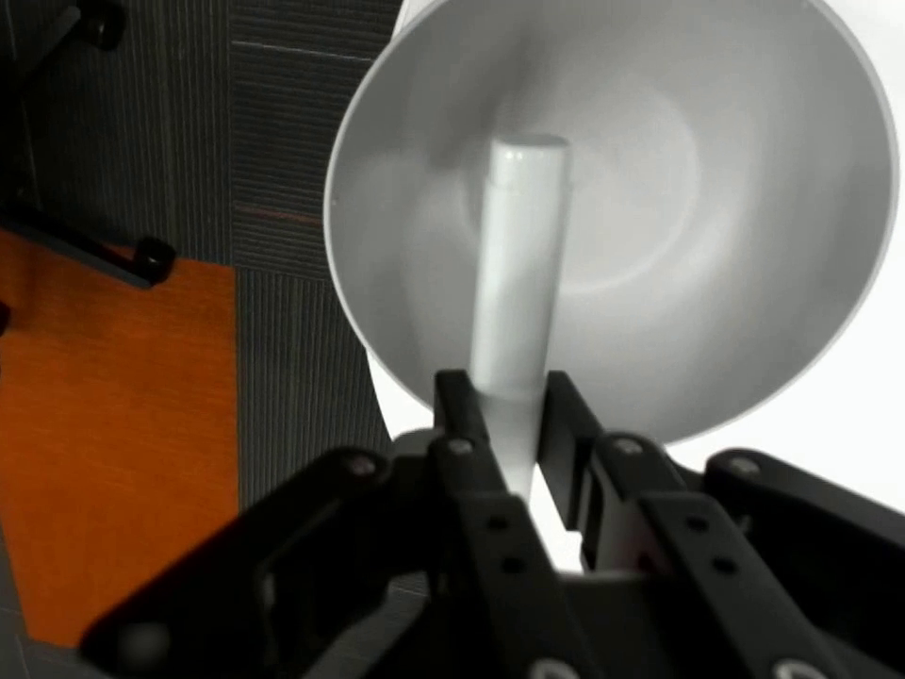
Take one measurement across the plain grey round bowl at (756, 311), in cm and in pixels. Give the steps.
True span ≈ 16.7 cm
Edge pixels: (325, 221), (892, 221)
Span in pixels = 892 − 325 = 567 px
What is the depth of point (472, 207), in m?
0.28
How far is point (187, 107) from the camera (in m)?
1.02
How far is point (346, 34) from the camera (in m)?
0.93
